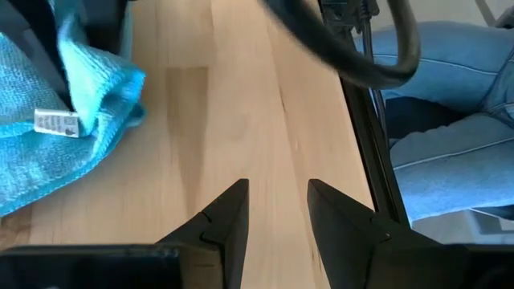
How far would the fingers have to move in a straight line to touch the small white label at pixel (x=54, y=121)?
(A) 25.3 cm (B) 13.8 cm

B

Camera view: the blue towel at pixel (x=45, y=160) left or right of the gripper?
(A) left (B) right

A

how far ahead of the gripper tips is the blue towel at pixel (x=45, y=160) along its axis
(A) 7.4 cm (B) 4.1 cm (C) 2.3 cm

B

